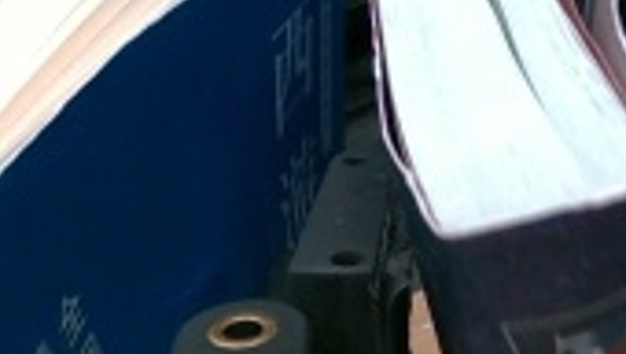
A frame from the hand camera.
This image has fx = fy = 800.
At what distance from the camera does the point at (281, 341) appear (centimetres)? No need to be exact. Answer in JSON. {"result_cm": 7}
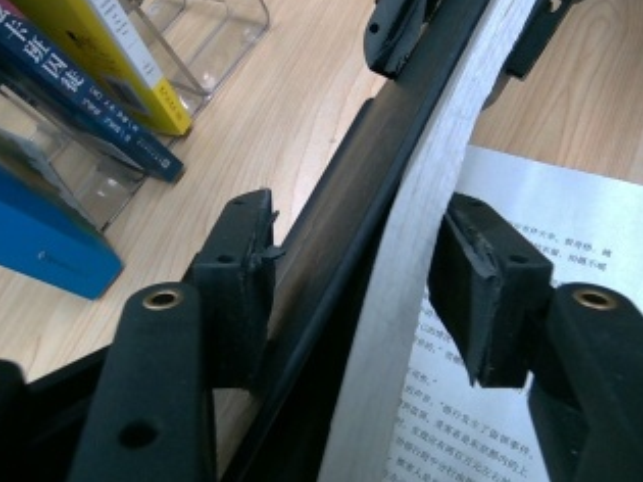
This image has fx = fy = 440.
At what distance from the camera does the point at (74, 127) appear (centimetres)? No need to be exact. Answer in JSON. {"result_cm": 26}
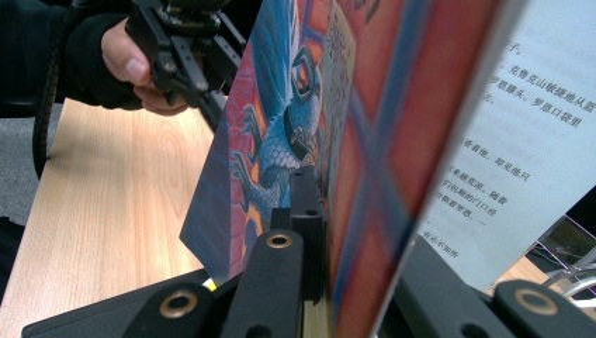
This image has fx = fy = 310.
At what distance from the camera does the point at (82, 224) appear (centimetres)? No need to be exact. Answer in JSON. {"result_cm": 28}
